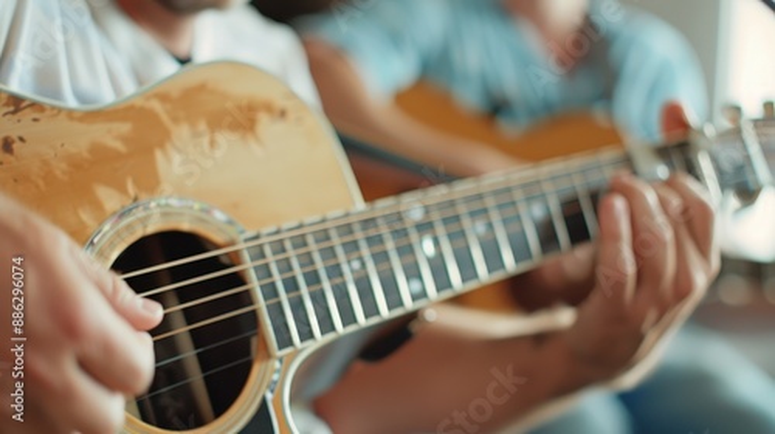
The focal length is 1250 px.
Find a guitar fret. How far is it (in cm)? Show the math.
Location: (282, 298)
Edge pixels: (265, 244), (298, 346)
Span in the image = sqrt((298 - 265)^2 + (346 - 244)^2) = 107 px
True span ≈ 5.5 cm
Distance = focal length * true span / span in the image = 1250 * 5.5 / 107 = 64.3 cm
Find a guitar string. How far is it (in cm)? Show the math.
Location: (396, 200)
Edge pixels: (121, 275), (623, 154)
Span in the image = sqrt((623 - 121)^2 + (275 - 154)^2) = 516 px
True span ≈ 30.4 cm
Distance = focal length * true span / span in the image = 1250 * 30.4 / 516 = 73.6 cm
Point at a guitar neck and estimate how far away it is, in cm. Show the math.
Location: (422, 245)
Edge pixels: (261, 298), (630, 165)
Span in the image = sqrt((630 - 261)^2 + (298 - 165)^2) = 392 px
True span ≈ 21.9 cm
Distance = focal length * true span / span in the image = 1250 * 21.9 / 392 = 69.8 cm
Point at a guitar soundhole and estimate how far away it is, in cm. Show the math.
Location: (192, 330)
Edge pixels: (182, 233), (202, 425)
Span in the image = sqrt((202 - 182)^2 + (425 - 233)^2) = 193 px
True span ≈ 9.7 cm
Distance = focal length * true span / span in the image = 1250 * 9.7 / 193 = 62.8 cm
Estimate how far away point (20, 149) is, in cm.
59.8
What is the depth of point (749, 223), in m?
0.896
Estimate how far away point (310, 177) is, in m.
0.681
